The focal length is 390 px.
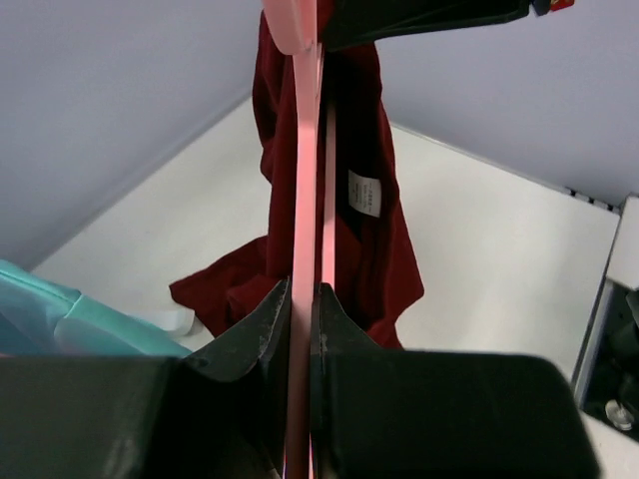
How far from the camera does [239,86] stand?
80.7cm

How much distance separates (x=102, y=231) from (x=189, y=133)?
0.25 metres

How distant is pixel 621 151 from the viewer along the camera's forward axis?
0.59m

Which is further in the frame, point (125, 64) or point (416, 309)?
point (125, 64)

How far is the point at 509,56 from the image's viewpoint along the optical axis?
59.2 centimetres

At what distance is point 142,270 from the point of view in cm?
57.0

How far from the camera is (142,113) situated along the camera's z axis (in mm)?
646

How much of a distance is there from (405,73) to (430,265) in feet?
1.22

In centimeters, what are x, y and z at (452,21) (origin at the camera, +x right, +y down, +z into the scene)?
(5.3, -8.7, 14.9)

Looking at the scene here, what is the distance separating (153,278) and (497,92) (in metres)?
0.62

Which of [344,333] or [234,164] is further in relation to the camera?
[234,164]

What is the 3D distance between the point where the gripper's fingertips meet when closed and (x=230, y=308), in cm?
38.6

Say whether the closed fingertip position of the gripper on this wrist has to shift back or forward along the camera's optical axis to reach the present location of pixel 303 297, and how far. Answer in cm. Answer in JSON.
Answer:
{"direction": "back", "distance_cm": 2.9}

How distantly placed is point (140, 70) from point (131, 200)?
0.21 m

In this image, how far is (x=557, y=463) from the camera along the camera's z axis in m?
0.03

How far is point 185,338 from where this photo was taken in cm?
50.7

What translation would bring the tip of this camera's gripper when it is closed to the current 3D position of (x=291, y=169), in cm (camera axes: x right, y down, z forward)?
(-0.6, -5.2, 2.8)

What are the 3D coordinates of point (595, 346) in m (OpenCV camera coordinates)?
(0.352, 0.128, 0.485)

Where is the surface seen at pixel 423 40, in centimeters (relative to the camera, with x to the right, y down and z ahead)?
(18.1, -34.4, 64.8)

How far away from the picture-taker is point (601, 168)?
62.7cm

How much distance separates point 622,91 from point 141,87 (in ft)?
2.35

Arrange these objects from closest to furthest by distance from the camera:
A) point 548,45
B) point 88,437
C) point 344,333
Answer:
point 88,437, point 344,333, point 548,45

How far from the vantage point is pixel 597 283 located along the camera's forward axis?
1.772 ft

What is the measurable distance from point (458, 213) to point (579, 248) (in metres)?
0.18

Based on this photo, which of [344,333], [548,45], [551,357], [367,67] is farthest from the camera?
[548,45]

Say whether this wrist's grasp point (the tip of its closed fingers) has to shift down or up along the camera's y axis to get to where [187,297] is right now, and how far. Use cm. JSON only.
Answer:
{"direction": "down", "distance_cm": 5.4}

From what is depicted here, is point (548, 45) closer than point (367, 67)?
No
